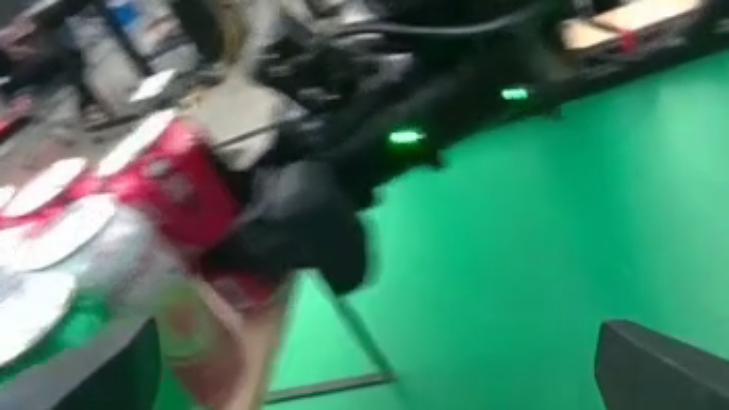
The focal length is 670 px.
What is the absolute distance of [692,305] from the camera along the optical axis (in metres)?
0.463

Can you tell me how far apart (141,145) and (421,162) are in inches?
6.05

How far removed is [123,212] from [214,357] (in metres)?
0.090

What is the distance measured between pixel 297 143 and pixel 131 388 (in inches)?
11.61

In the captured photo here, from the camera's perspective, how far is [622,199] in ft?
1.886

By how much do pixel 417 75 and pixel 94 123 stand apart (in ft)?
15.616

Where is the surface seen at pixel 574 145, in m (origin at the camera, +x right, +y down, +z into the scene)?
(0.201, -0.056, 0.662)

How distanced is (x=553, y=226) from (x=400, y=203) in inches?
7.16

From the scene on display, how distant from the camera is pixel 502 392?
1.554ft

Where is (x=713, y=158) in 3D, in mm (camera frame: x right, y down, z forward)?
(283, -37, 565)

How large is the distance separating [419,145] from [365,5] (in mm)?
80

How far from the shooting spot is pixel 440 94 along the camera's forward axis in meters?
0.342

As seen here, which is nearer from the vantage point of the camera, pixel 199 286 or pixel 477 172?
pixel 199 286

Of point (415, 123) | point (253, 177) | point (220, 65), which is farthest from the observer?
point (220, 65)

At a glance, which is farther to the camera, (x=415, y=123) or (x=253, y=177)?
(x=253, y=177)

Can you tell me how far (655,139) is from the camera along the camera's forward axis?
0.617m

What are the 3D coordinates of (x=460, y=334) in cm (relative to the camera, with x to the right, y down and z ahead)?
(7.5, 10.3, 53.4)

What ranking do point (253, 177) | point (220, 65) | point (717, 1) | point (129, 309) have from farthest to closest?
point (220, 65), point (717, 1), point (253, 177), point (129, 309)

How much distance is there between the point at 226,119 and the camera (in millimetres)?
3701

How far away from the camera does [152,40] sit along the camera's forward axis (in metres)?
4.923

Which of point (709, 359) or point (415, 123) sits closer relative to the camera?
point (709, 359)

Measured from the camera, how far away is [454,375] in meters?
0.504

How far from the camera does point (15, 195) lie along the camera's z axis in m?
0.420
